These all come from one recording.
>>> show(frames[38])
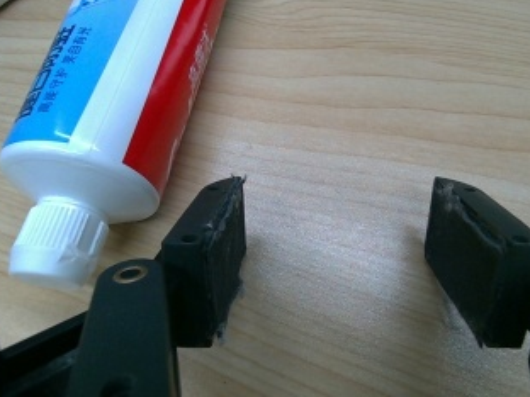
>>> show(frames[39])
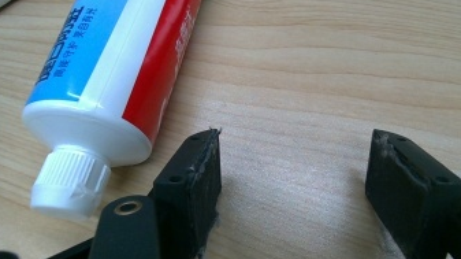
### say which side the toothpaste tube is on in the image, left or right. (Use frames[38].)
left

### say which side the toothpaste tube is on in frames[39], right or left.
left

